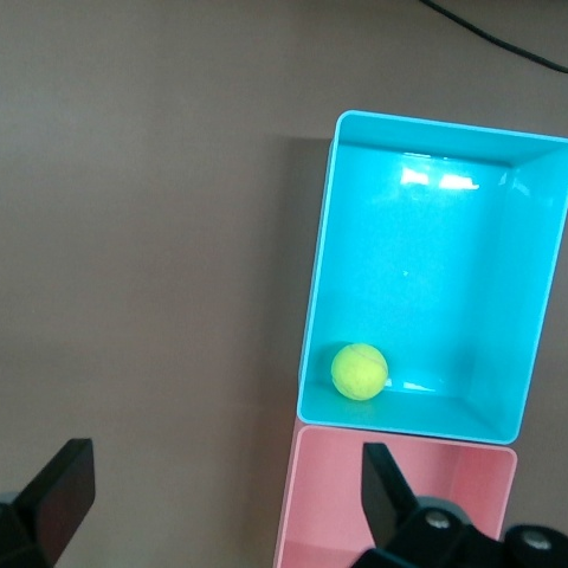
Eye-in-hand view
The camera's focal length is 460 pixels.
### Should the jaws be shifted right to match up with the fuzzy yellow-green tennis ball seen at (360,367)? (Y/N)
Y

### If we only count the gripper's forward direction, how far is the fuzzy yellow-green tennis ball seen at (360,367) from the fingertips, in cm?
36.1 centimeters

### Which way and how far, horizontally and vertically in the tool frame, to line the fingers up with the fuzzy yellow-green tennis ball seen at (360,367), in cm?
12.8 centimeters to the right and 7.8 centimeters down

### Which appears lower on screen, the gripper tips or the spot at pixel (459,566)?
the spot at pixel (459,566)

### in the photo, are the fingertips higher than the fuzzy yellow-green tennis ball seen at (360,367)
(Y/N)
N

